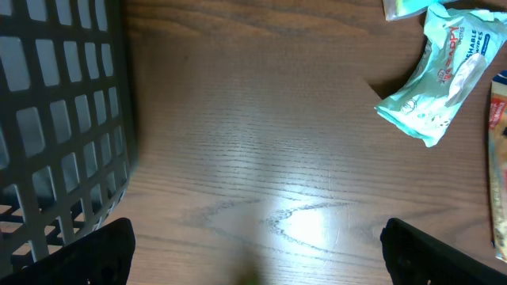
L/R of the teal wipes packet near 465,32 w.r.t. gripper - right
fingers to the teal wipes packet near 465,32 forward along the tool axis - 14.4 centimeters
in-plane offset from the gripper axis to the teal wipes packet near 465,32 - right: 16.3 centimeters / up: 6.2 centimeters
